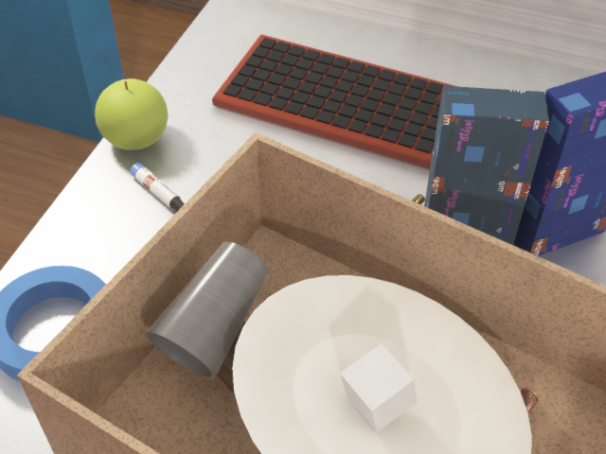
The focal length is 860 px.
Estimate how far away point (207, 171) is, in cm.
91.5
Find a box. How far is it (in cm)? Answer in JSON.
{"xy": [568, 170], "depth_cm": 75.2}
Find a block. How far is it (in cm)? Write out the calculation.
Position in the image: (379, 387)
Edges: (359, 359), (400, 414)
Apparent span = √((400 − 359)² + (414 − 359)²) = 69 px
Actual span ≈ 5.2 cm
Distance from the camera = focal length × actual span / apparent span = 860 × 5.2 / 69 = 64.8 cm
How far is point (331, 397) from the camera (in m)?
0.659
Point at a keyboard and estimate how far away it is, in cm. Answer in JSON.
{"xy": [336, 98], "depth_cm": 96.7}
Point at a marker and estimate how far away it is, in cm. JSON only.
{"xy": [156, 186], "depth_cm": 88.0}
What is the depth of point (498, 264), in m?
0.706
